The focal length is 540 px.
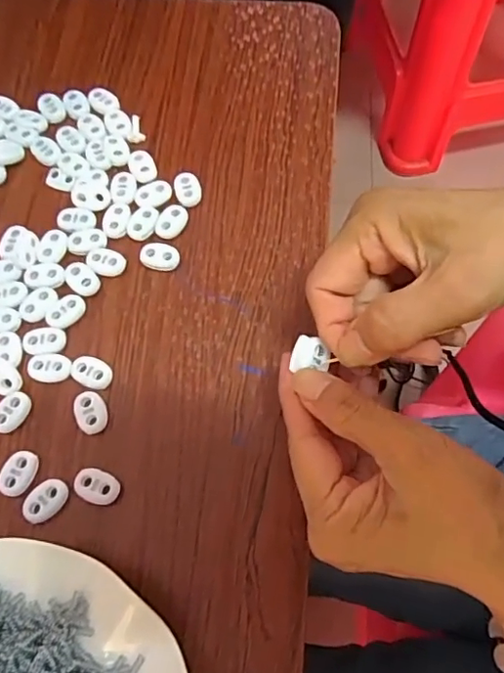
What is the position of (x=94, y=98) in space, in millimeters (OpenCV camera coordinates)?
(-102, -154, 372)

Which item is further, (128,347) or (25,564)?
(128,347)

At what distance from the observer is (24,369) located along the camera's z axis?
299 mm

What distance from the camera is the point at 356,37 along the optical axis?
1.061 metres

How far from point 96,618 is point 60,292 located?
0.569 ft

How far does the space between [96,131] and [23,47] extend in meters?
0.102

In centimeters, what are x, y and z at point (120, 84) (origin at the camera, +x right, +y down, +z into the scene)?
(-8.7, -16.7, 38.1)

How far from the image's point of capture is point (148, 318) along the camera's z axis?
0.313 m

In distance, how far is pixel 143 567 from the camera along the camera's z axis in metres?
0.253

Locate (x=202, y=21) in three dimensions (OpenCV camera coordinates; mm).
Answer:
(-34, -223, 404)

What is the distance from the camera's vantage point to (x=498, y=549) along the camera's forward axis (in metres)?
0.192

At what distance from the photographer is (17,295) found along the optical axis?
0.317 meters

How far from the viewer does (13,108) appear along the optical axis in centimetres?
37.3

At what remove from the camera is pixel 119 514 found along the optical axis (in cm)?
26.5

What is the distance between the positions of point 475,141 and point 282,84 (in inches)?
29.28

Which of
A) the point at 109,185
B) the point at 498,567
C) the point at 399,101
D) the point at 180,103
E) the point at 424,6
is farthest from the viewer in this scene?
the point at 399,101

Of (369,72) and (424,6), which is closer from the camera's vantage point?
(424,6)

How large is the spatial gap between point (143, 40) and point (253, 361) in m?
0.254

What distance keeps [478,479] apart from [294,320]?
0.137m

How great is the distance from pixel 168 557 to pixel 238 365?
0.103 meters

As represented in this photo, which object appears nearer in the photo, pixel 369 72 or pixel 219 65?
pixel 219 65

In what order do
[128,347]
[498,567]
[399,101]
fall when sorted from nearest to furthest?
[498,567] → [128,347] → [399,101]

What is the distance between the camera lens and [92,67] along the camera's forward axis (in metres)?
0.389
